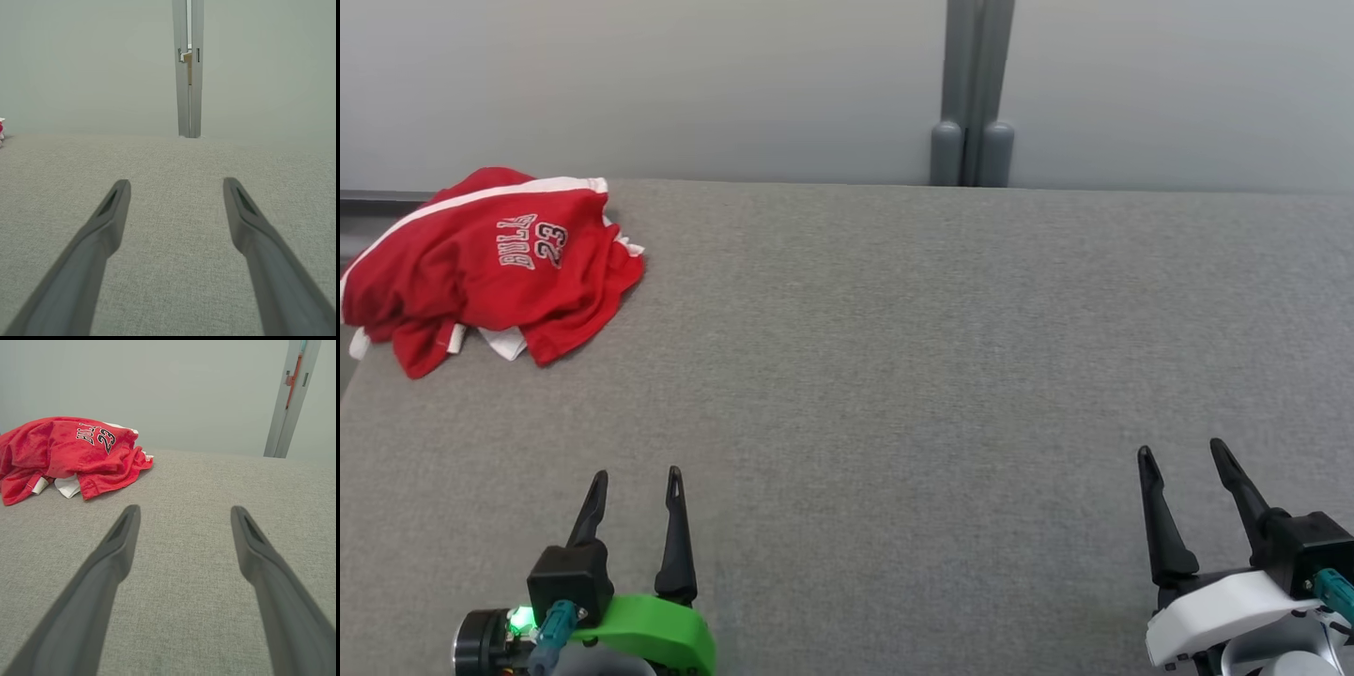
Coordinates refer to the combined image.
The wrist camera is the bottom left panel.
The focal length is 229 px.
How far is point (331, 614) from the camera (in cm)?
18.7
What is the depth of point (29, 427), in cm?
31.5
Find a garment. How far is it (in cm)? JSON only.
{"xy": [62, 454], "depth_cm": 30.6}
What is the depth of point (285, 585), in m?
0.07
